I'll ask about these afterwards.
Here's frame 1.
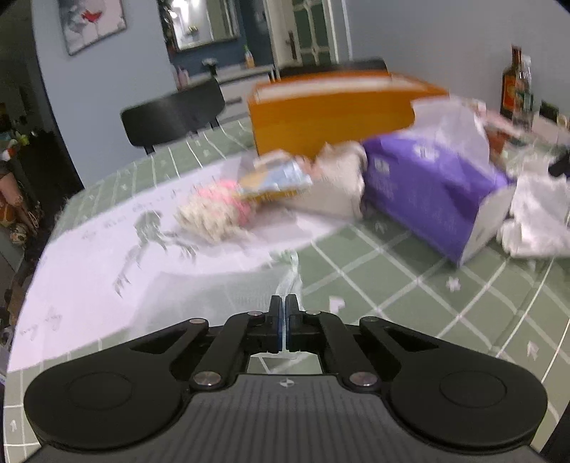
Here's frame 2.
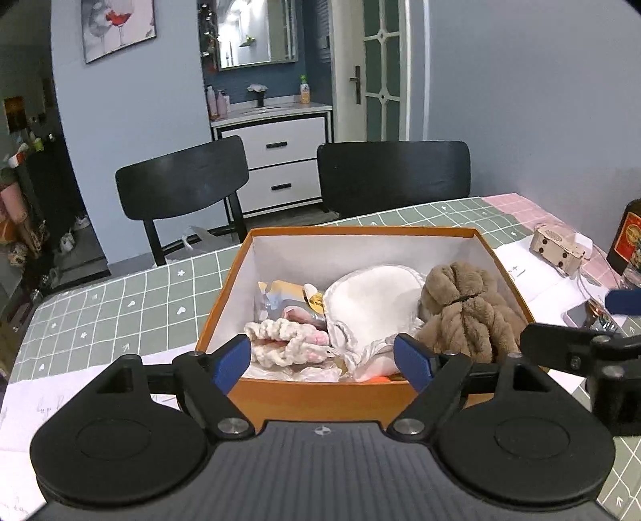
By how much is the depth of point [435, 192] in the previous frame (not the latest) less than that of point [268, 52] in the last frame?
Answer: 64.1 inches.
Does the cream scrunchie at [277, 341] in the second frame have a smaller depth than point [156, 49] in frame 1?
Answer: Yes.
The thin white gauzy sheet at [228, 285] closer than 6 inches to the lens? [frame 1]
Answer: No.
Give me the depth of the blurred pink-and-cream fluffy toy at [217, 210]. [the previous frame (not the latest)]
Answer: 10.8 inches.
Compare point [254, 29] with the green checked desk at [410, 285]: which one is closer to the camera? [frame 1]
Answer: The green checked desk at [410, 285].
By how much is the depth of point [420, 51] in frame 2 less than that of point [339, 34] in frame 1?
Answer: 7.4 inches.
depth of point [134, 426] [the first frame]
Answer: 1.5 inches.
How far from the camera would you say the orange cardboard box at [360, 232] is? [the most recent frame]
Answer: 14.4 inches.
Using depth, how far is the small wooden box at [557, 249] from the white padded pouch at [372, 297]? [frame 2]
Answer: 16.2 inches.
